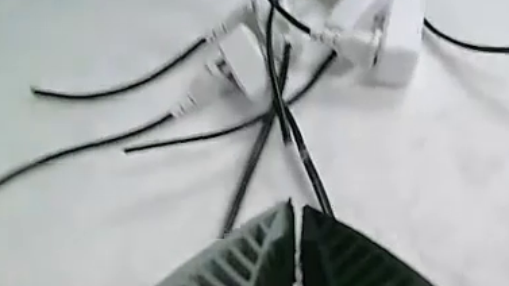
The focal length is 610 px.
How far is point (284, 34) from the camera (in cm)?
36.4
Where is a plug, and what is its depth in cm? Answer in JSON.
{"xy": [396, 61], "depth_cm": 32.0}
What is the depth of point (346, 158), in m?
0.290
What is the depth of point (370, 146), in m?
0.292
